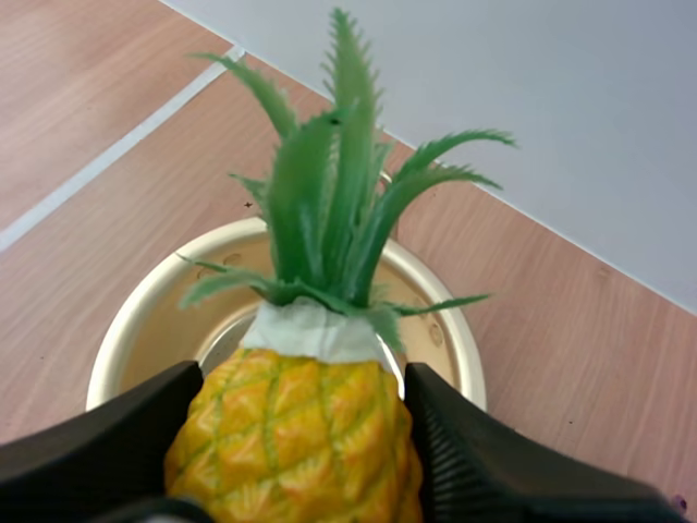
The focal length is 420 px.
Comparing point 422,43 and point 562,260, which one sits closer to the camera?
point 422,43

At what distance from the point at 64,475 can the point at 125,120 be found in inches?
12.37

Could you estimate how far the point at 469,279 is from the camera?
0.285 meters

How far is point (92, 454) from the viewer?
0.245ft

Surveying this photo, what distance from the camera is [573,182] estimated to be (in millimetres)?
268

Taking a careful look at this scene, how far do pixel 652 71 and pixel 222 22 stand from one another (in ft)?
1.035

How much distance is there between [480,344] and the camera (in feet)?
0.871

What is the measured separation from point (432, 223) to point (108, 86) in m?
0.276

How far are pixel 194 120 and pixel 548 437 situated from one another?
32.7 cm

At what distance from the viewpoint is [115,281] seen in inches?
10.36

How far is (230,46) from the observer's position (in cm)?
36.0

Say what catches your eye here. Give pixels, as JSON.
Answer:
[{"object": "pineapple", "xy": [291, 437]}]

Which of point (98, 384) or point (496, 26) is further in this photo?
point (496, 26)

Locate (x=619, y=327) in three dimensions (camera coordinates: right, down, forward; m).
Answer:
(0.178, 0.041, 0.279)

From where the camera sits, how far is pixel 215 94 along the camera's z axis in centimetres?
33.6

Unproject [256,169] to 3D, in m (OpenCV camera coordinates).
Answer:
(-0.069, -0.071, 0.309)

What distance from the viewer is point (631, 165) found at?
238mm

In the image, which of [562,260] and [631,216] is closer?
[631,216]
